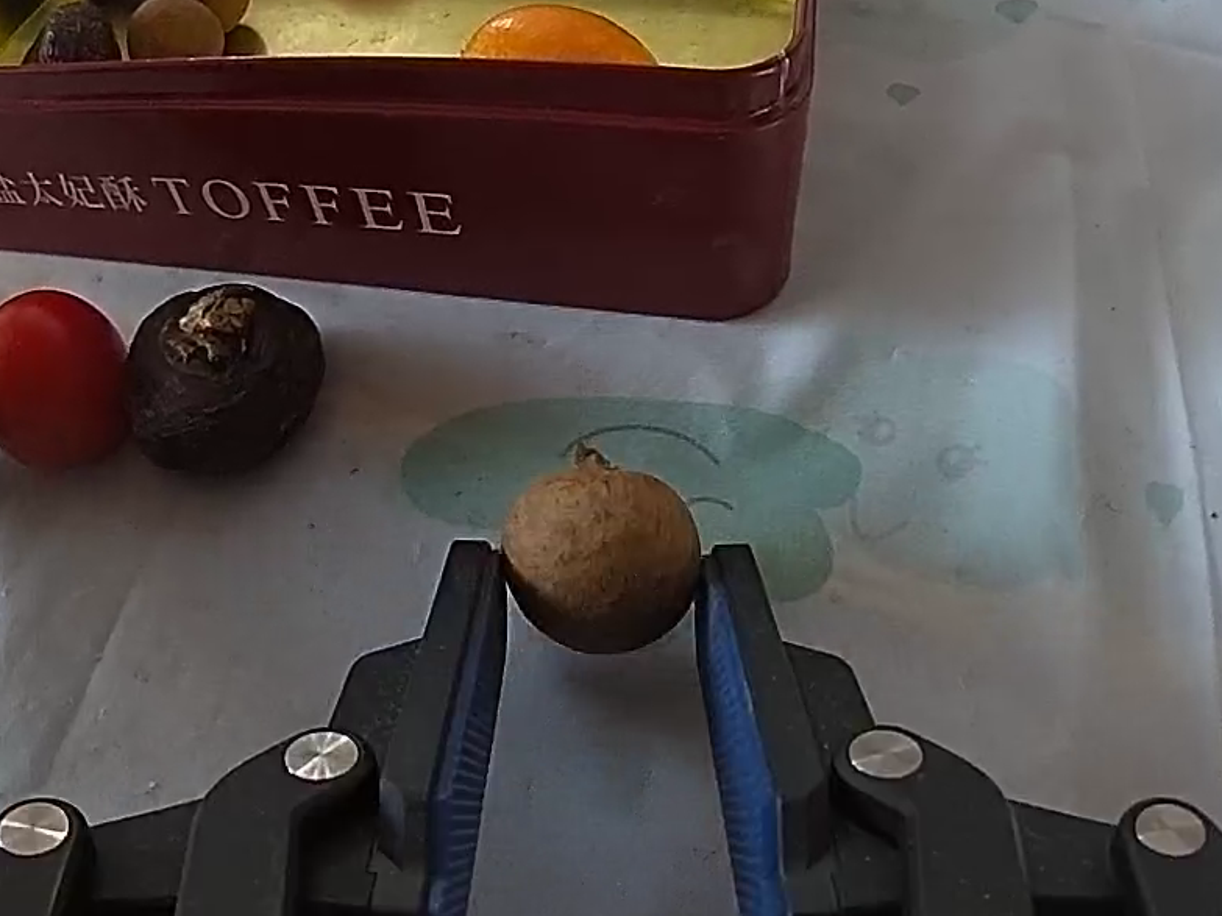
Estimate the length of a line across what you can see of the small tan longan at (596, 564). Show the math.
Physical size ≈ 2.4 cm
Edge pixels: (557, 643), (643, 471)
Apparent size = √((643 - 557)² + (643 - 471)²) = 192 px
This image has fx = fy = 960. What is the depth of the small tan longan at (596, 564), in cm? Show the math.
Distance from the camera = focal length × physical size / apparent size = 960 × 2.4 / 192 = 12.0 cm
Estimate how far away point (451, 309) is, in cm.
17.3
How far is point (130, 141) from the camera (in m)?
0.158
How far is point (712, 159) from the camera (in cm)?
14.1
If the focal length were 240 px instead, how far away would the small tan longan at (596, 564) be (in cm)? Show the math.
Distance from the camera = focal length × physical size / apparent size = 240 × 2.4 / 192 = 3.0 cm
